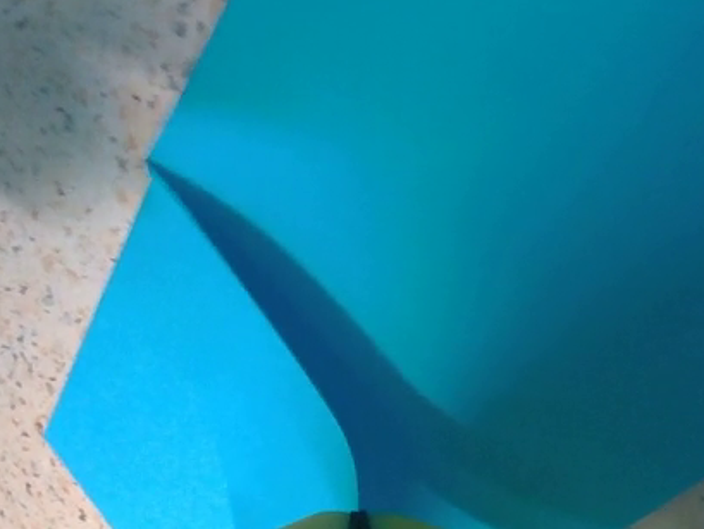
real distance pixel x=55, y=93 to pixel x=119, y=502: 9.4 cm
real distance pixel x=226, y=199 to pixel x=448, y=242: 4.2 cm
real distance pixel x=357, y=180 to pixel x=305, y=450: 5.0 cm
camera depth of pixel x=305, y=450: 11.9 cm
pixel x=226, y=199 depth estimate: 11.7 cm
